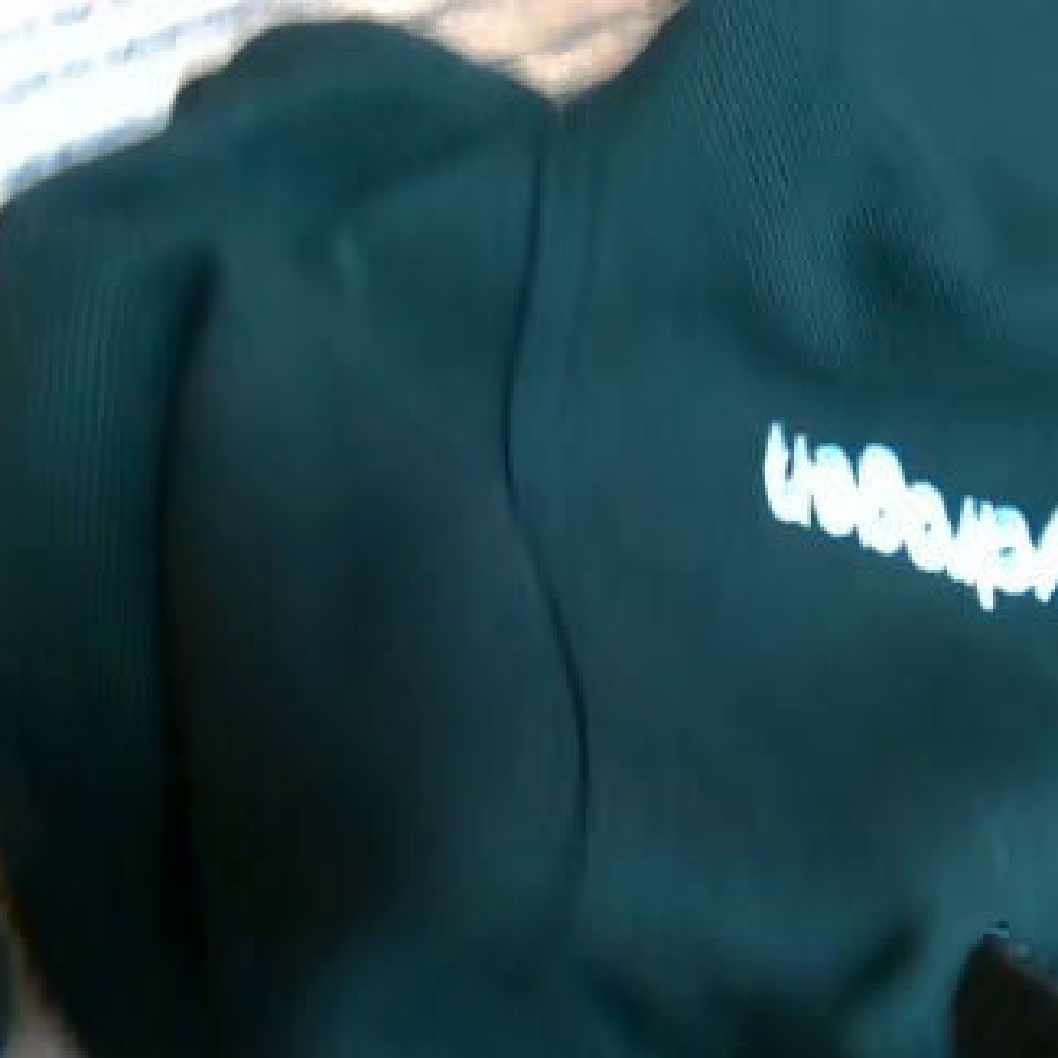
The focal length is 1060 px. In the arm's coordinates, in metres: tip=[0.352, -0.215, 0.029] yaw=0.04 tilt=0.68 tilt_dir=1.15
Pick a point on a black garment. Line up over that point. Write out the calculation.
Black garment: pixel (548, 714)
Where the gripper would land: (407, 916)
Gap right in the picture ~ 0.018 m
Gap up in the picture ~ 0.023 m
Picture right, in the arm's axes = (cos(yaw), sin(yaw)) = (cos(0.04), sin(0.04)) = (0.999, 0.040)
Picture up, in the arm's axes = (-sin(yaw), cos(yaw)) = (-0.040, 0.999)
Move = gap right * picture right + gap up * picture up = 0.018 * (0.999, 0.040) + 0.023 * (-0.040, 0.999) = (0.017, 0.024) m
New position = tip + move = (0.352, -0.215) + (0.017, 0.024) = (0.369, -0.191) m
Length of the move = sqrt(0.017**2 + 0.024**2) = 0.029 m
Lined up before moving (within 0.02 m)? 0.029 >= 0.02, so no
